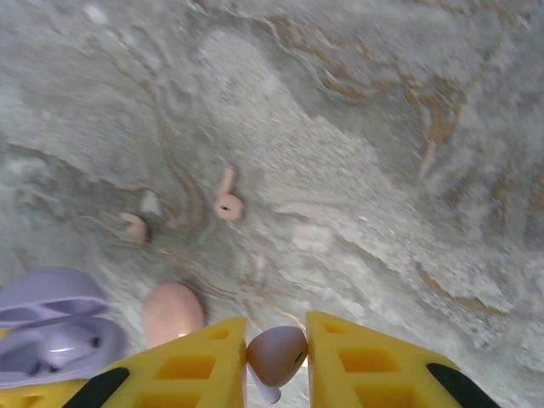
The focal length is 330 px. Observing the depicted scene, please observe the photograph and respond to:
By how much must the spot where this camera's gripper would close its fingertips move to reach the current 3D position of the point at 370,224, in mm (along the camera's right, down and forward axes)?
(47, -25, 73)

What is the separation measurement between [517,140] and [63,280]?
193 mm

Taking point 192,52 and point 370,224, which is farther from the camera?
point 192,52

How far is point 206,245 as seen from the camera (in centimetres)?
22.2

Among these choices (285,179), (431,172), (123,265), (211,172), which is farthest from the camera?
(123,265)

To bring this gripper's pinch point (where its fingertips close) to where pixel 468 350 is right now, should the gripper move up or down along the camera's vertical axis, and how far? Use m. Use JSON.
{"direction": "down", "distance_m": 0.029}

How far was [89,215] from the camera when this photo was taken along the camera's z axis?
292mm

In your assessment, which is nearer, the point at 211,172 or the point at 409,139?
the point at 409,139

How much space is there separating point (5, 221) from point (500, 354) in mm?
473

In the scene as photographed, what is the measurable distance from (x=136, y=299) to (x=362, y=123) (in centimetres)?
21.3

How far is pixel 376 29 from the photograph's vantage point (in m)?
0.163

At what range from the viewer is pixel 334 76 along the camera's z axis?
0.175 meters

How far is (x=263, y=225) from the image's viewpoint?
19.8cm

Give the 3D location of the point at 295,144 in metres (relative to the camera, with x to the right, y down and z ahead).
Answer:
(0.012, -0.033, 0.187)

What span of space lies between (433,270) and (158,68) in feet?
0.741

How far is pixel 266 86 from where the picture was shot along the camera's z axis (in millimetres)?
197

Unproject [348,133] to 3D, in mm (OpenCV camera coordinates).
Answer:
(38, -36, 171)

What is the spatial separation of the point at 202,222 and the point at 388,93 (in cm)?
13.8

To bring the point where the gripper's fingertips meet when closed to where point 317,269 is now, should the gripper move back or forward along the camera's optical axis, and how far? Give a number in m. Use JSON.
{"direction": "forward", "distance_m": 0.088}

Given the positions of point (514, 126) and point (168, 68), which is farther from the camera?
point (168, 68)

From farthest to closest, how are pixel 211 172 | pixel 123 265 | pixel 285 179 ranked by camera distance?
1. pixel 123 265
2. pixel 211 172
3. pixel 285 179

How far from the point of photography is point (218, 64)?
0.215m

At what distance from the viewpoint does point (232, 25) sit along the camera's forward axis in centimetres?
20.9

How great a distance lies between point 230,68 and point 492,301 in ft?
0.619

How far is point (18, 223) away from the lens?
1.192 feet

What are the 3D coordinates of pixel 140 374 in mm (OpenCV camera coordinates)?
(-25, 32, 62)

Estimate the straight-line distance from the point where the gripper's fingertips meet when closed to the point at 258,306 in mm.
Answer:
111
